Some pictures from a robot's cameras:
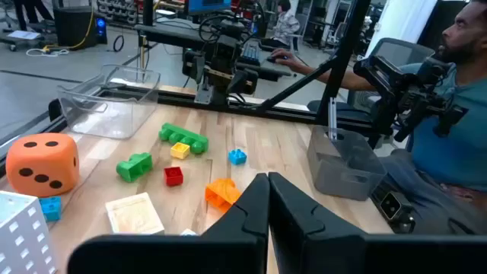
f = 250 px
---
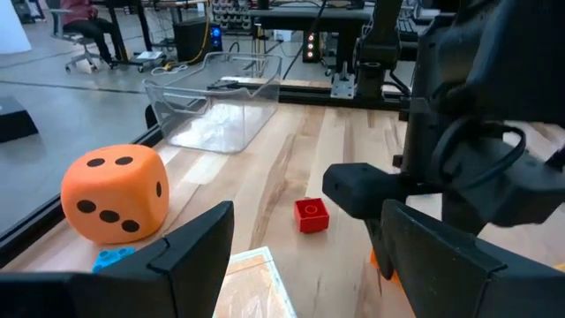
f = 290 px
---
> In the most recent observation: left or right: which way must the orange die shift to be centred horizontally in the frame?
right
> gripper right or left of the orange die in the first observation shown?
right
